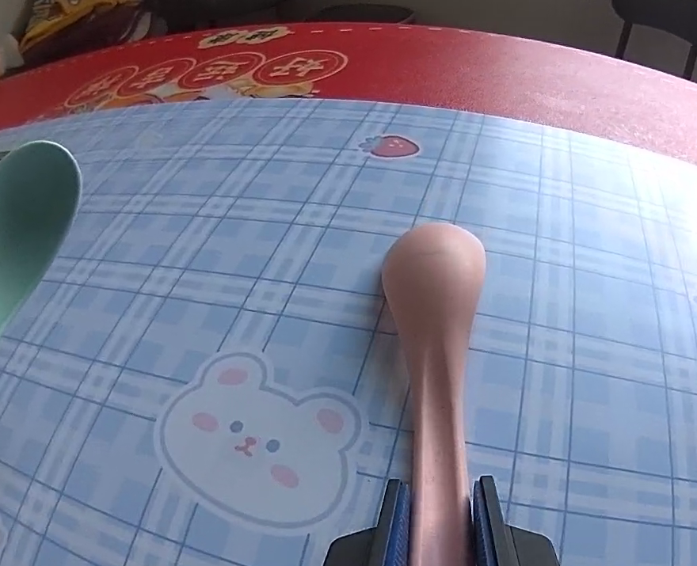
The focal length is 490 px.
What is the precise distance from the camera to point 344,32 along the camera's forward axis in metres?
0.42

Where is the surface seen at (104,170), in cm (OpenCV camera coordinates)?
(-15.3, -7.6, 27.6)

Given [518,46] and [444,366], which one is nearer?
[444,366]

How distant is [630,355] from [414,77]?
254 mm

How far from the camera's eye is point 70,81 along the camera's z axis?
46.1 centimetres

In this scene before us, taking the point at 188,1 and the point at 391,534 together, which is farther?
the point at 188,1

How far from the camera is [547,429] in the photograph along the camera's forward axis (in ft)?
0.43

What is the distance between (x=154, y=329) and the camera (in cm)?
17.5

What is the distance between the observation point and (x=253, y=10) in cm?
92.4

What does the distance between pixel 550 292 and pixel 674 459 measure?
0.250 ft

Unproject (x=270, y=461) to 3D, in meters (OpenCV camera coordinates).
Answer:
(-0.024, 0.050, 0.133)

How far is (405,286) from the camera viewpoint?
0.16 m

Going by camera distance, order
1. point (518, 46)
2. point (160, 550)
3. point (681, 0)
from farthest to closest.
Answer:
point (681, 0)
point (518, 46)
point (160, 550)

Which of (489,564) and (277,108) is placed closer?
(489,564)

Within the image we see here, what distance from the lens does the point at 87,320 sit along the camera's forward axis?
7.22 inches

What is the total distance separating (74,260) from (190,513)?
0.489 feet

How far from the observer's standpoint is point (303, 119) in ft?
0.94

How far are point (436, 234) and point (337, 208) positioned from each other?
2.51 inches

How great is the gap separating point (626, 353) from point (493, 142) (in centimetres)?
14.6

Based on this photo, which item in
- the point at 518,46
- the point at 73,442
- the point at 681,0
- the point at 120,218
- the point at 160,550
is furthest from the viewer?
the point at 681,0

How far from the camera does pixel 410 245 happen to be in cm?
16.6

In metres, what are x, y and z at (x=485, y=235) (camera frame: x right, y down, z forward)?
(0.055, -0.020, 0.195)

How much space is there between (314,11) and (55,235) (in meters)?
1.17
